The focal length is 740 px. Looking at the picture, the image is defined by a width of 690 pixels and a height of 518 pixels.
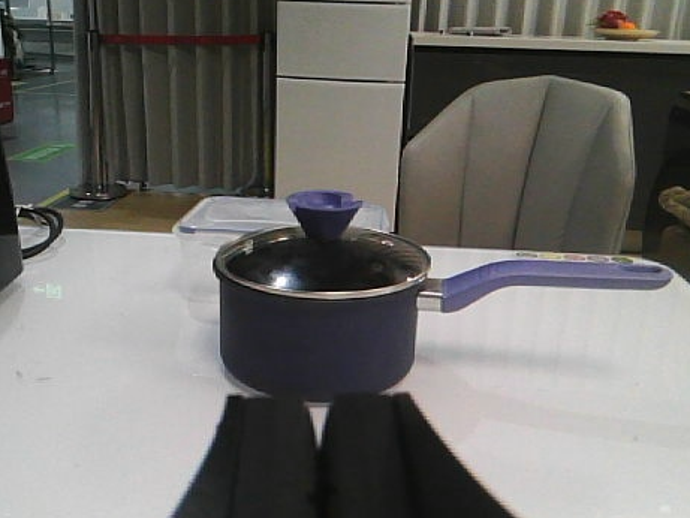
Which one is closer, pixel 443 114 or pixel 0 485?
pixel 0 485

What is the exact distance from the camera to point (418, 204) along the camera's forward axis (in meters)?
1.67

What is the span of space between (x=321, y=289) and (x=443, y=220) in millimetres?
1213

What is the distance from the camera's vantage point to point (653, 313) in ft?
2.49

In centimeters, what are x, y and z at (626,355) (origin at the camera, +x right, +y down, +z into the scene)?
(24.4, 8.4, 66.2)

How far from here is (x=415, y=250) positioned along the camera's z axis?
2.011 feet

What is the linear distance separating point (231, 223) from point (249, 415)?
24.23 inches

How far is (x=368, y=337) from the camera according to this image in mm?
534

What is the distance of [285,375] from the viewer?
53.7cm

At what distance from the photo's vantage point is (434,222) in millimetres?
1693

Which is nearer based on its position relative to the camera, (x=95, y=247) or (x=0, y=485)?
(x=0, y=485)

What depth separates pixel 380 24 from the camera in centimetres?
351.5

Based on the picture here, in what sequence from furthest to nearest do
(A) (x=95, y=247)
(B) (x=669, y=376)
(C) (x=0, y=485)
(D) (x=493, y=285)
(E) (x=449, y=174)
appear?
(E) (x=449, y=174) → (A) (x=95, y=247) → (B) (x=669, y=376) → (D) (x=493, y=285) → (C) (x=0, y=485)

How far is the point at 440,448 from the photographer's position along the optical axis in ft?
0.33

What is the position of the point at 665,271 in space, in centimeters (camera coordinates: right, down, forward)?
(23.6, 0.9, 56.4)

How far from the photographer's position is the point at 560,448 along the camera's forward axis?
51.3 centimetres

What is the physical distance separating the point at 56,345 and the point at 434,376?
319 mm

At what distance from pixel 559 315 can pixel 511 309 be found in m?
0.04

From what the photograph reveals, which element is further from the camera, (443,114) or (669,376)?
(443,114)

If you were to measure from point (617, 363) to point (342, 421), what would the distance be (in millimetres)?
586

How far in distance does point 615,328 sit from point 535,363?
12.6 cm

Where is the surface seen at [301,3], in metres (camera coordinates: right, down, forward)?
(-0.209, -1.223, 3.523)

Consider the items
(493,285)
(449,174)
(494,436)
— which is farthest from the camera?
(449,174)
